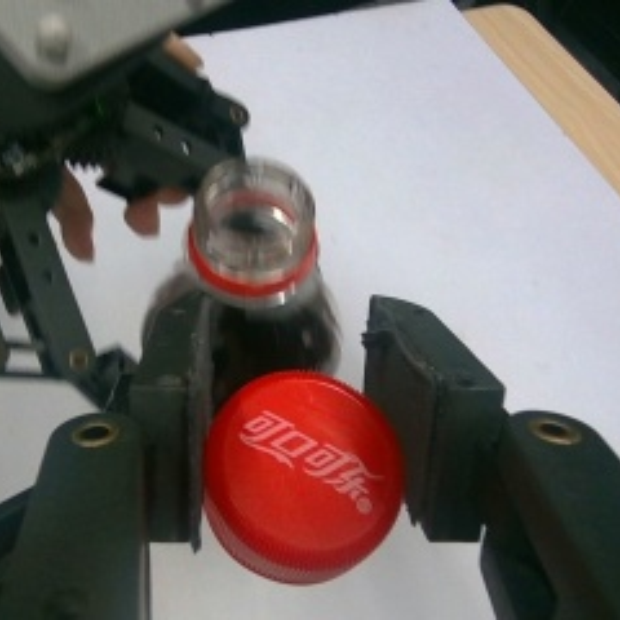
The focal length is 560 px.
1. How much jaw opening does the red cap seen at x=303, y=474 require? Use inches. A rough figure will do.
Around 1 in across.
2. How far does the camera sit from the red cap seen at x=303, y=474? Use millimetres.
Roughly 69 mm from the viewpoint.
